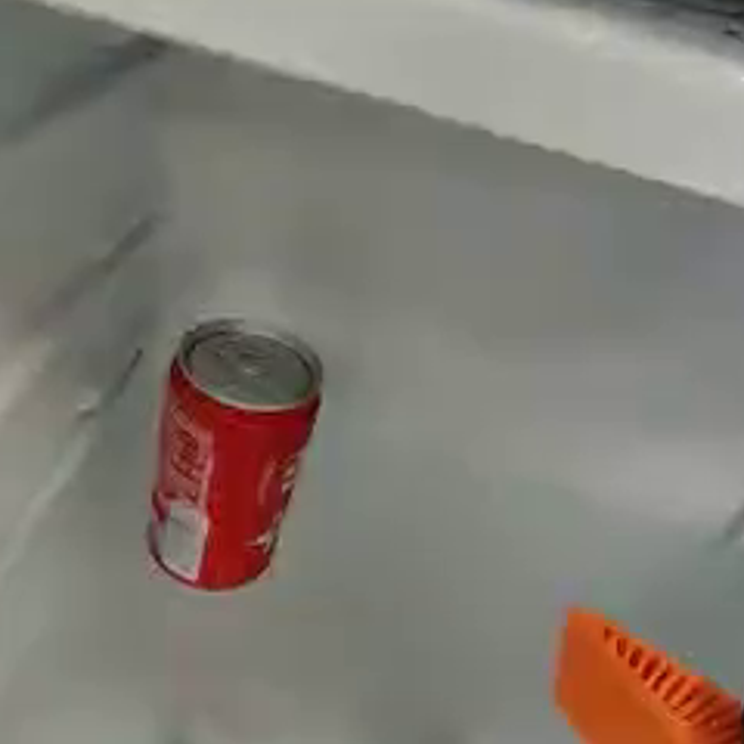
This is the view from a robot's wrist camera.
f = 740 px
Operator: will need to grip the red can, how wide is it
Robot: 5.4 centimeters
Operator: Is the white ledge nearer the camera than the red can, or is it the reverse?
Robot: The white ledge
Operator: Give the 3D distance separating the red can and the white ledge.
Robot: 19.3 centimeters
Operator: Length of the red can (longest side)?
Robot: 11.1 centimeters
